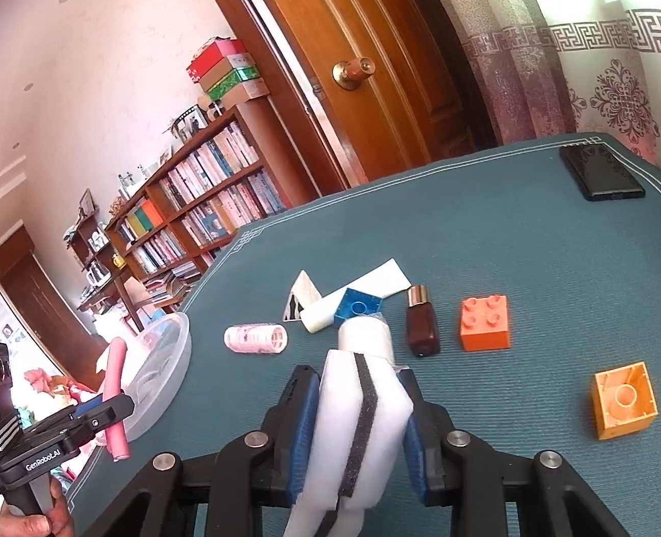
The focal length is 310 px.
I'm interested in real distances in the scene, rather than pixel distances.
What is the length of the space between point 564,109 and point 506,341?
20.32 inches

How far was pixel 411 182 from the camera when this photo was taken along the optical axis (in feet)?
1.545

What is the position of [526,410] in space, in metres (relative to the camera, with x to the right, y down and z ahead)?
(0.109, 0.078, 0.136)

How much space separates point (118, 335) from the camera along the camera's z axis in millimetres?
2629

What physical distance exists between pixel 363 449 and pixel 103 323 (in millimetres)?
3449

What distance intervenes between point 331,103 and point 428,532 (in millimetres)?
680

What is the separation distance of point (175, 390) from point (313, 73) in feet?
2.011

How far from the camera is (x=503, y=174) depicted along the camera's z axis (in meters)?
0.364

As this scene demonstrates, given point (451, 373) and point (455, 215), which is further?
point (455, 215)

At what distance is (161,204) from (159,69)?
799 mm

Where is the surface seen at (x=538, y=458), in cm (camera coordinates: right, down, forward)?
(5.3, 4.8, 5.6)

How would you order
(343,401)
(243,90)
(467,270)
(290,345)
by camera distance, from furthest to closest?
(243,90)
(290,345)
(467,270)
(343,401)

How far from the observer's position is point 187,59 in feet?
3.963

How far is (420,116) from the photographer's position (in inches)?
28.78

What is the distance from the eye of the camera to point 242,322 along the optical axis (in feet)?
1.219

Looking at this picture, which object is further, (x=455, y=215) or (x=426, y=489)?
(x=455, y=215)

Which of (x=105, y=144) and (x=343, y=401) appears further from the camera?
(x=105, y=144)

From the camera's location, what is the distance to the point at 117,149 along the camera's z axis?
170.2cm

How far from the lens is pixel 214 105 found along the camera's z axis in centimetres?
114.5

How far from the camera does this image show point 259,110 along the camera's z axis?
118.0 cm

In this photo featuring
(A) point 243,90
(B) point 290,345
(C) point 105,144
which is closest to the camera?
(B) point 290,345

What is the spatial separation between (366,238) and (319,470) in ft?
1.069

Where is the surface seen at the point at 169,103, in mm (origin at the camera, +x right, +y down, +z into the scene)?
(-898, -931, 1386)
